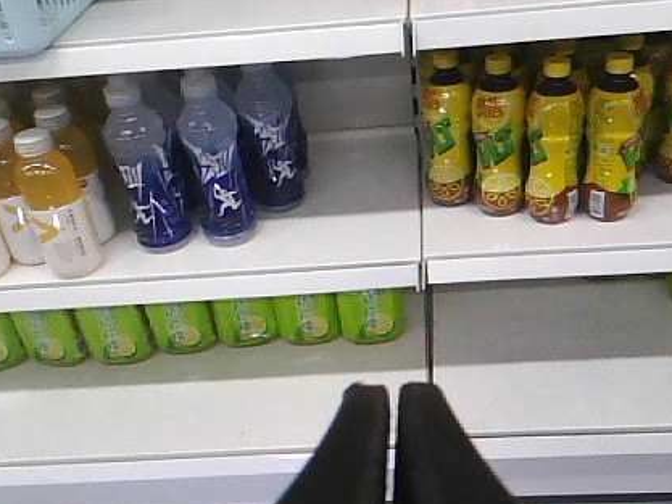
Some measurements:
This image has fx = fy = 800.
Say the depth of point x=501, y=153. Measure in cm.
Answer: About 97.8 centimeters
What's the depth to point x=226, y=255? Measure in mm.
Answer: About 945 millimeters
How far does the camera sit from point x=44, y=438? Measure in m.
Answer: About 1.055 meters
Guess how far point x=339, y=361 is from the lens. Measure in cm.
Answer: About 106.7 centimeters
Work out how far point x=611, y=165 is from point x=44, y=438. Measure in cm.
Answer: About 78.8 centimeters
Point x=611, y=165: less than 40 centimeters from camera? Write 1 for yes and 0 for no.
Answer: 0
